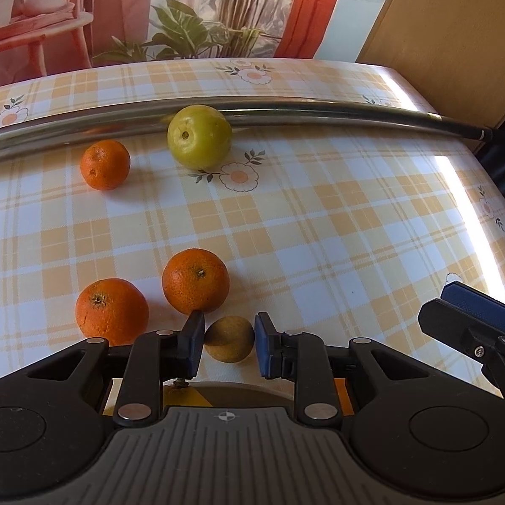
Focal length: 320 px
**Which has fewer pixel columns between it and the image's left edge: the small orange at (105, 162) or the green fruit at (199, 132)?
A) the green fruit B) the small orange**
B)

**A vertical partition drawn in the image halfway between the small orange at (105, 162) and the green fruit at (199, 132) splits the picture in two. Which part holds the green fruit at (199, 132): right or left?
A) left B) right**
B)

